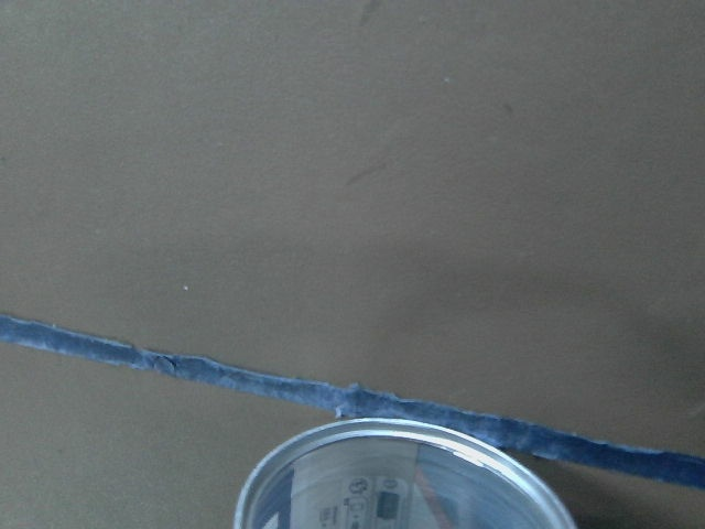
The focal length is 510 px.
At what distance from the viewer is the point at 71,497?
182 millimetres

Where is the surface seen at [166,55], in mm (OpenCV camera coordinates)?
(-49, -56, 136)

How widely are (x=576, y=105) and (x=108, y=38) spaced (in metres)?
0.122

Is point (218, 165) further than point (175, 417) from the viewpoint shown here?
No

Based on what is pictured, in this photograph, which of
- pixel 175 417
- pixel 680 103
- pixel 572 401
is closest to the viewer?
pixel 680 103

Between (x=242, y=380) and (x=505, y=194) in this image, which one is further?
(x=242, y=380)

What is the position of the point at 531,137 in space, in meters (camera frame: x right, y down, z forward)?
(0.043, -0.032, 0.124)

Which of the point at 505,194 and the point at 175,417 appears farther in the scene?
the point at 175,417

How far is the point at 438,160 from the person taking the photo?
12.9 centimetres

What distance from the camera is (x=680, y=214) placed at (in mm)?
122

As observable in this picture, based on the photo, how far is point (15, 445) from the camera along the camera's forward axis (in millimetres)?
180

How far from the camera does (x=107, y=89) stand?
141 millimetres

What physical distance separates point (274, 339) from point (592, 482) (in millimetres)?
98

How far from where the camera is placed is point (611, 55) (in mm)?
117

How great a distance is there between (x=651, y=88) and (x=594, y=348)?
65 millimetres

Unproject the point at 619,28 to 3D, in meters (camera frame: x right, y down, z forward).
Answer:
(0.060, -0.054, 0.115)

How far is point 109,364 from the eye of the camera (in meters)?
0.164

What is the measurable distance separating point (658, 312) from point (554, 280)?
2.6cm

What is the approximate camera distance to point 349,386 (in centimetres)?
15.0

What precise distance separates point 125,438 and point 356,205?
111 mm

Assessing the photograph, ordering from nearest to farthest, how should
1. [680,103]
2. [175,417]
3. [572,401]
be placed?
1. [680,103]
2. [572,401]
3. [175,417]

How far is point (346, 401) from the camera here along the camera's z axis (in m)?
0.151

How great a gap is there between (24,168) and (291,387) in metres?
0.103
